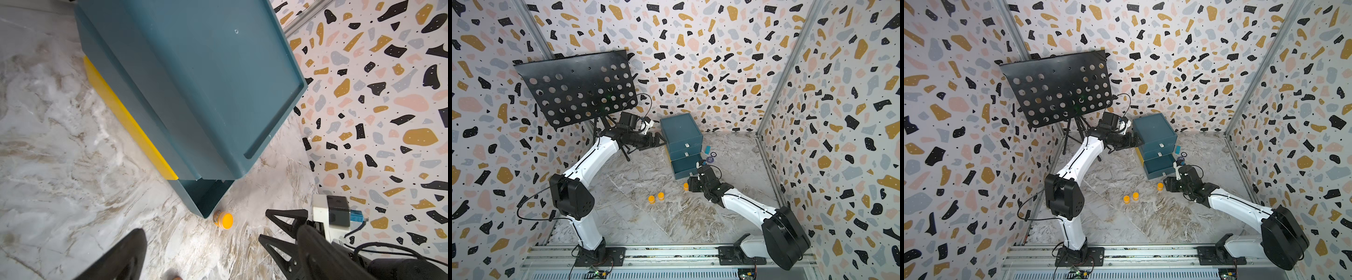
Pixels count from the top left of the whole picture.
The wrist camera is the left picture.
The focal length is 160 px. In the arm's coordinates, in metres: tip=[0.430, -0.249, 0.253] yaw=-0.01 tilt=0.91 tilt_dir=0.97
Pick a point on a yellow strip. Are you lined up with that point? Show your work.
Yellow strip: at (125, 116)
Spot straight below the gripper: (145, 205)
Gap right in the picture ≈ -0.051 m
Gap up in the picture ≈ 0.124 m
Picture right, in the arm's axes = (cos(yaw), sin(yaw)) = (cos(-0.01), sin(-0.01)) = (1.000, -0.010)
Picture up, in the arm's axes = (-sin(yaw), cos(yaw)) = (0.010, 1.000)
Move = gap right × picture right + gap up × picture up = -0.051 × (1.000, -0.010) + 0.124 × (0.010, 1.000) = (-0.050, 0.125) m
New position = tip + move = (0.430, -0.249) + (-0.050, 0.125) = (0.380, -0.124) m
Distance to move = √((-0.050)² + 0.125²) = 0.135 m
Lined up (within 0.02 m)? 0.135 ≥ 0.02, so no
